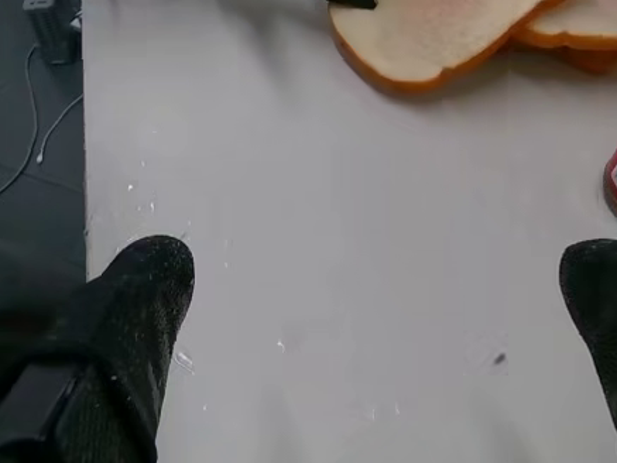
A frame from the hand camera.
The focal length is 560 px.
Using depth, how far is the spot at pixel (377, 167) from the spot at pixel (218, 445)?
A) 8.8 centimetres
B) 15.7 centimetres
C) 4.9 centimetres
Answer: B
Farther one, the spot at pixel (229, 99) or the spot at pixel (218, 445)?
A) the spot at pixel (218, 445)
B) the spot at pixel (229, 99)
Answer: B
Report the point-to-point distance between the spot at pixel (456, 294) and the spot at pixel (229, 99).
A) 71.0 centimetres
B) 8.6 centimetres
C) 35.1 centimetres
D) 17.4 centimetres
Answer: D
Please give distance of the spot at pixel (338, 350) from the spot at pixel (98, 144).
A) 9.0 centimetres
B) 17.8 centimetres
C) 35.2 centimetres
Answer: B
